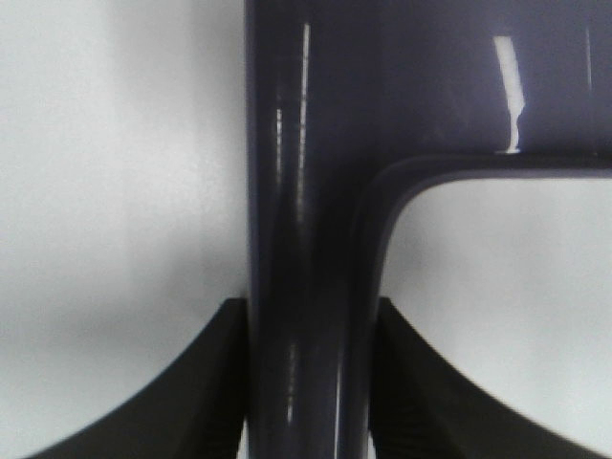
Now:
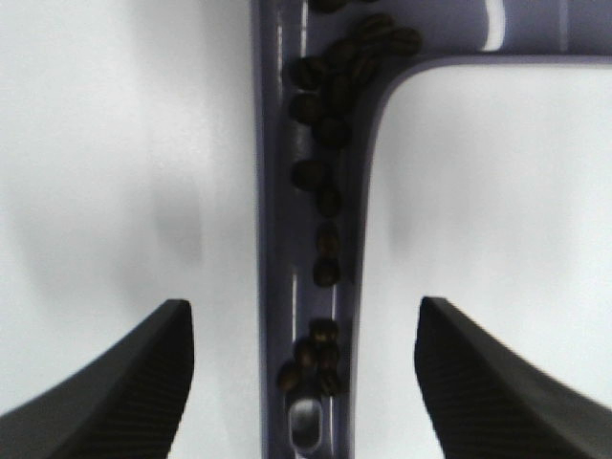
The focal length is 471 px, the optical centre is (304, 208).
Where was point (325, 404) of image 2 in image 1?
out of view
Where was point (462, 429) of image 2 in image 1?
on the gripper
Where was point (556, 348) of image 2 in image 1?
out of view
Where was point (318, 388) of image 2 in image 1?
out of view
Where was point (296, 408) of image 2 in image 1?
out of view
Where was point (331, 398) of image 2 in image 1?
out of view
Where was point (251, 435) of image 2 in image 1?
out of view
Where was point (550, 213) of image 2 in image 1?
out of view
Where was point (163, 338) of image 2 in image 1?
on the gripper
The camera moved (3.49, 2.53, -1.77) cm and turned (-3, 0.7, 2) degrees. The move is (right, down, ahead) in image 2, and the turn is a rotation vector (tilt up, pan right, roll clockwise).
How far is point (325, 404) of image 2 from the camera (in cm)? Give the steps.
Same point in image 1: out of view, so can't triangulate
Depth ~ 16.6 cm
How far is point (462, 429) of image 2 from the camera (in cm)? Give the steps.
Same point in image 1: it moves with the camera, so can't triangulate
Depth ~ 9.4 cm
